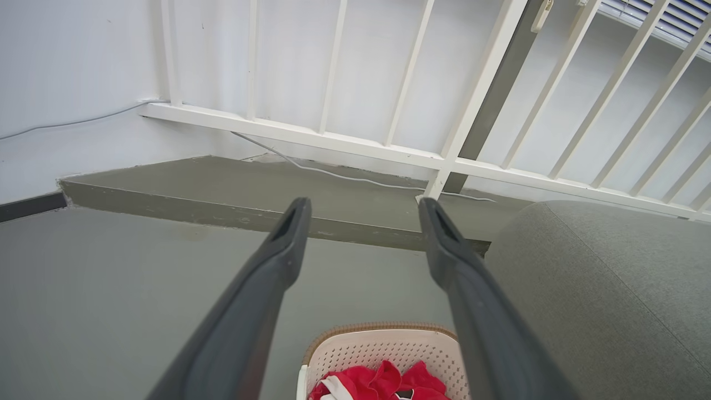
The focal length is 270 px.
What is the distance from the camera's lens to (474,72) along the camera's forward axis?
0.92 m

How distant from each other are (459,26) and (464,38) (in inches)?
1.69

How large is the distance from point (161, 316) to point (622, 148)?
132.8cm

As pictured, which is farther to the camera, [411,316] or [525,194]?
[525,194]

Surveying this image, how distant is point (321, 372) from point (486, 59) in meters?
0.78

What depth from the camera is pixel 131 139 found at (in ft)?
2.28

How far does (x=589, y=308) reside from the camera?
41.5cm

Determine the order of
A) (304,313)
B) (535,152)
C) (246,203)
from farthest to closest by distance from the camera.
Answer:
(535,152) > (246,203) > (304,313)

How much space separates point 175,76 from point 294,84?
13.91 inches

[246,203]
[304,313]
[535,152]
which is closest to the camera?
[304,313]

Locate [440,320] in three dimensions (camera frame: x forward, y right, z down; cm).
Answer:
(63.7, 20.3, 30.6)

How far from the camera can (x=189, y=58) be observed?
68.6cm

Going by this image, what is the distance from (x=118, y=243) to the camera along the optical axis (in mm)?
614

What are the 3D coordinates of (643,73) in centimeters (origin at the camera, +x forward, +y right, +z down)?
(79.5, 90.1, -36.9)

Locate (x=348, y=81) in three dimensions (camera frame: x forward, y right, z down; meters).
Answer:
(0.913, -0.022, -0.367)

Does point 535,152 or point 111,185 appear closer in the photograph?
point 111,185

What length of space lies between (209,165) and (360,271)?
1.829 feet

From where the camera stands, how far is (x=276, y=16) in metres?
0.80

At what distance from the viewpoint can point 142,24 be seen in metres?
0.58

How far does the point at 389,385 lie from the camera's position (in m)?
0.46

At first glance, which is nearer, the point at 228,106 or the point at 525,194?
the point at 228,106

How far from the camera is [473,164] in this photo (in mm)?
831

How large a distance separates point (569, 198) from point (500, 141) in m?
0.35
